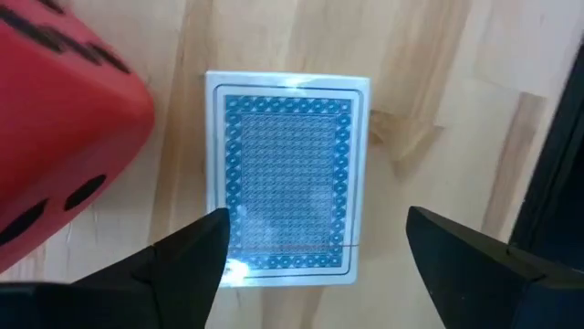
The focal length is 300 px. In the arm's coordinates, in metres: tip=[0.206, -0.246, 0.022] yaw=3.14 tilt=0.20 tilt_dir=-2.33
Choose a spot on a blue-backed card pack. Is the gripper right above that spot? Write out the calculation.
Blue-backed card pack: pixel (287, 174)
Going straight down, the gripper lands at: (312, 203)
Offset right in the picture ~ -0.010 m
Offset up in the picture ~ 0.013 m
Picture right, in the arm's axes = (cos(yaw), sin(yaw)) = (cos(3.14), sin(3.14)) = (-1.000, 0.002)
Picture up, in the arm's axes = (-sin(yaw), cos(yaw)) = (-0.002, -1.000)
Move = offset right * picture right + offset up * picture up = -0.010 * (-1.000, 0.002) + 0.013 * (-0.002, -1.000) = (0.010, -0.013) m
Goal = tip + move = (0.206, -0.246) + (0.010, -0.013) = (0.216, -0.259) m
Length of the move = sqrt(0.010**2 + (-0.013)**2) = 0.016 m
Lined up (within 0.02 m)? 0.016 < 0.02, so yes
